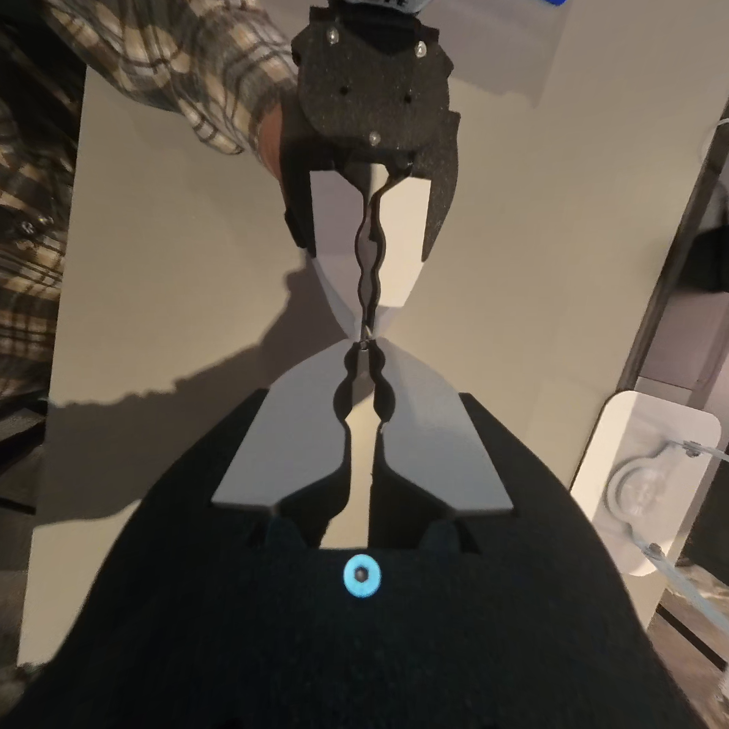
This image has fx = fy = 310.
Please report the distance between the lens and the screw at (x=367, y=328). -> Roughly 182 millimetres.
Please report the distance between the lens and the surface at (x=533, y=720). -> Roughly 37 millimetres.
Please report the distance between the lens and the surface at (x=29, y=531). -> Roughly 360 millimetres.
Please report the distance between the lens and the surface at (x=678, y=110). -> Roughly 310 millimetres.
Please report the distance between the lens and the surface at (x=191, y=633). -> Roughly 43 millimetres.
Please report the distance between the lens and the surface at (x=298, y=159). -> Roughly 148 millimetres.
